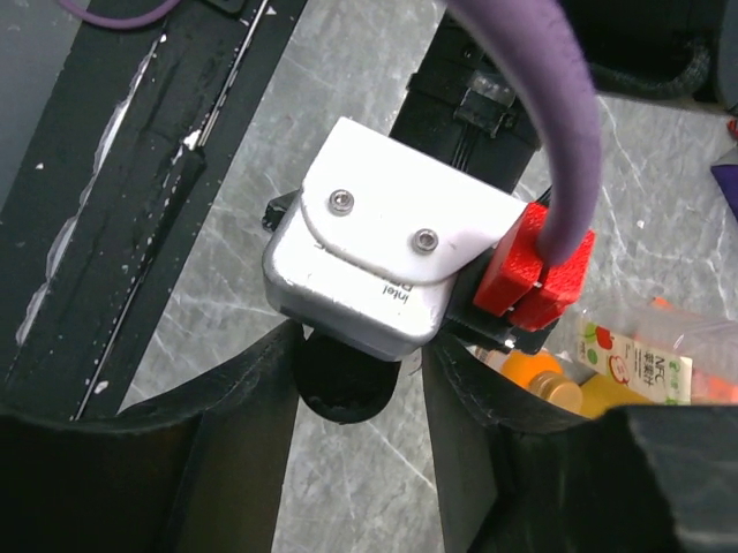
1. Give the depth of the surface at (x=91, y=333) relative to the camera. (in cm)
40.9
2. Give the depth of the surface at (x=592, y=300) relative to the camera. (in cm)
52.3
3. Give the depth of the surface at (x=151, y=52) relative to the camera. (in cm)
38.7
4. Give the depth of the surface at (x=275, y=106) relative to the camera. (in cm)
42.0
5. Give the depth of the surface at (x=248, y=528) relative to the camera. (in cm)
9.1
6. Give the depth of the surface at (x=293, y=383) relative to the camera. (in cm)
13.4
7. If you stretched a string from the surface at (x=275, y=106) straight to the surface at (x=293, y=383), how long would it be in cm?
34.9
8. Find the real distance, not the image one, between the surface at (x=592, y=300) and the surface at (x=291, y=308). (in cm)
49.5
